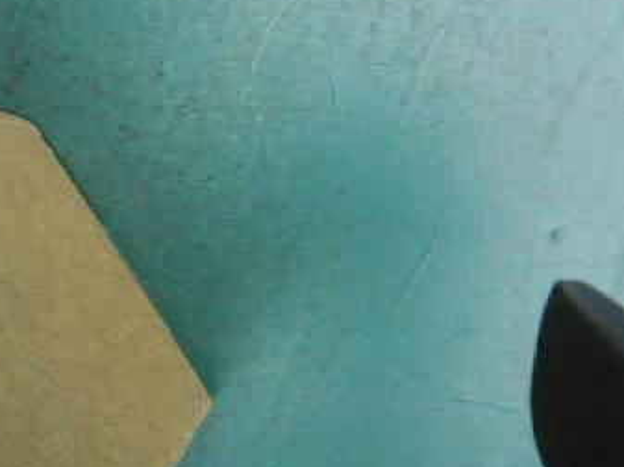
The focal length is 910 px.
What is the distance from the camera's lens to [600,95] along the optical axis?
27.2 cm

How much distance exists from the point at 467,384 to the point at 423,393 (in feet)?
0.044

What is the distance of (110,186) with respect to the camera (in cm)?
28.3

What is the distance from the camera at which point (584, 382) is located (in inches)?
4.41

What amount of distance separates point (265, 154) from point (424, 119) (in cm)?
4.9

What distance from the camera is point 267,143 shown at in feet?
0.915

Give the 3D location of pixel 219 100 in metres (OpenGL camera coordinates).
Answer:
(-0.028, 0.040, -0.278)

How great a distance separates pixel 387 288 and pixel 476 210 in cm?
3.5

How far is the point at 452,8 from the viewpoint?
10.64 inches

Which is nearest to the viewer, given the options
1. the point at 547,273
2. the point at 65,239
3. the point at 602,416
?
the point at 602,416

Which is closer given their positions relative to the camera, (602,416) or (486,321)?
(602,416)

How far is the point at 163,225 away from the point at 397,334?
0.078 metres

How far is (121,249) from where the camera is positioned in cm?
28.6

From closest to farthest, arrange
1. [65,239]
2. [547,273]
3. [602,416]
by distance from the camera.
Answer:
1. [602,416]
2. [65,239]
3. [547,273]

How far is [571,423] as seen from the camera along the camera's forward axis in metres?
0.117

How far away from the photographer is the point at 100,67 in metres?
0.279

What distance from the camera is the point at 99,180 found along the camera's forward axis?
0.930 feet

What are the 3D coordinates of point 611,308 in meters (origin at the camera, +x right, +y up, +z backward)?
(0.035, -0.009, -0.115)

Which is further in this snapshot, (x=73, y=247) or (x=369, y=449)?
(x=369, y=449)

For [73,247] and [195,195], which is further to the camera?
[195,195]

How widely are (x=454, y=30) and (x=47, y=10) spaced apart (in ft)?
0.414

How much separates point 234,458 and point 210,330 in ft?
0.129

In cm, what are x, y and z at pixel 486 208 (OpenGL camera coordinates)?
(5.1, 0.8, -27.8)
